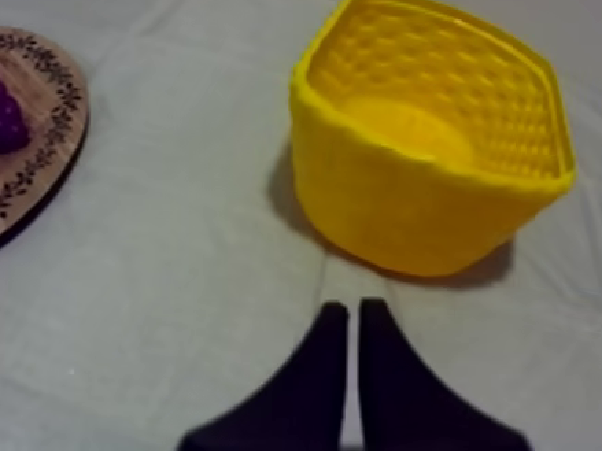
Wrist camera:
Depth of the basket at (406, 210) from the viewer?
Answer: Looks like 0.293 metres.
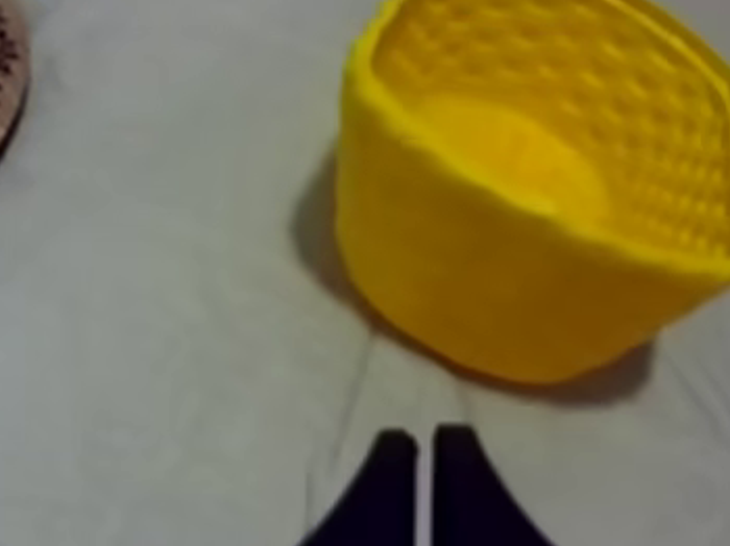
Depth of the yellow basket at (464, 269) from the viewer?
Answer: Looks like 0.296 metres.
